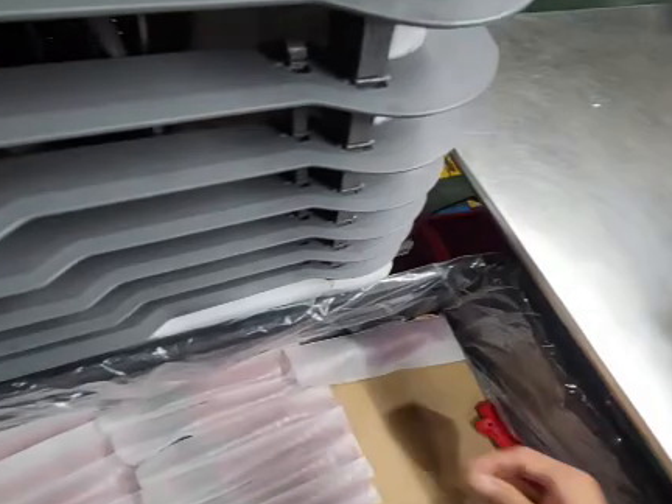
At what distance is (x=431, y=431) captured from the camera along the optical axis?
56.7 cm

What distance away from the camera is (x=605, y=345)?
32.6cm

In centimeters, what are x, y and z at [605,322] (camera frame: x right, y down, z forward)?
(19.5, 6.7, 33.4)

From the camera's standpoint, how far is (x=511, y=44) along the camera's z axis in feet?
1.529

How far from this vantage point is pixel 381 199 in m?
0.273

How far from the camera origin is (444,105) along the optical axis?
187 millimetres

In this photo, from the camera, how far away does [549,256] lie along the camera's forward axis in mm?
360

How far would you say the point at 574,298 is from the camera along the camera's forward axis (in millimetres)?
343

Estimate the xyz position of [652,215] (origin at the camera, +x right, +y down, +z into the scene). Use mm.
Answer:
(258, -43, 376)

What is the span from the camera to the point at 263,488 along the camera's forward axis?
506 millimetres

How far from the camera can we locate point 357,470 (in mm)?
524

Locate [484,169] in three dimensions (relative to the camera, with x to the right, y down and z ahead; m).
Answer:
(0.116, -0.086, 0.395)
